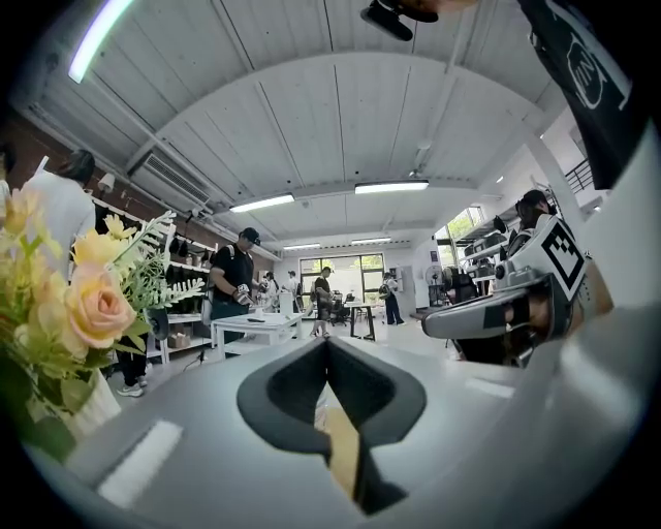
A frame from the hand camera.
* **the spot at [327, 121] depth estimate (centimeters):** 149
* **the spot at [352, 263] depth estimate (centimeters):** 488
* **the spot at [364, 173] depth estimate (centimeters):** 241
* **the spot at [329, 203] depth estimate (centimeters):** 326
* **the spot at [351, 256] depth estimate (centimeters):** 490
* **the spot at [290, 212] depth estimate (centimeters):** 354
